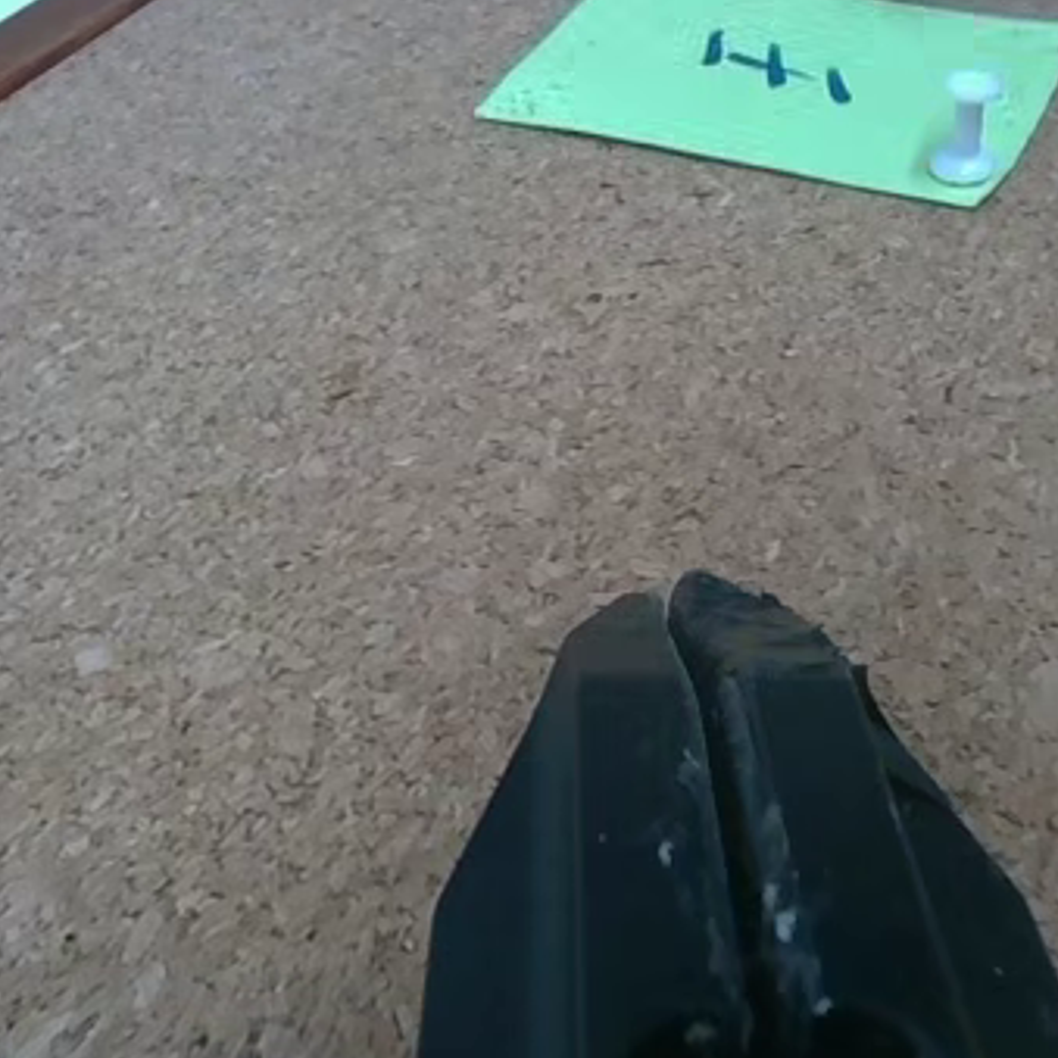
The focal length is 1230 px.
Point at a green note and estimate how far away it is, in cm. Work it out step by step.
Position in the image: (819, 82)
Edges: (539, 44), (1039, 117)
Span in pixels = sqrt((1039 - 539)^2 + (117 - 44)^2) = 505 px
Actual span ≈ 7.4 cm
Depth = focal length * actual span / span in pixels = 1230 * 7.4 / 505 = 18.0 cm
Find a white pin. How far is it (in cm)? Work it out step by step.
Position in the image: (965, 160)
Edges: (963, 186), (968, 70)
Span in pixels = sqrt((968 - 963)^2 + (186 - 70)^2) = 116 px
Actual span ≈ 1.4 cm
Depth = focal length * actual span / span in pixels = 1230 * 1.4 / 116 = 14.8 cm
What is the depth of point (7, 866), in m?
0.101
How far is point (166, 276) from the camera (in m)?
0.154
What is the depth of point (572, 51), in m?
0.182
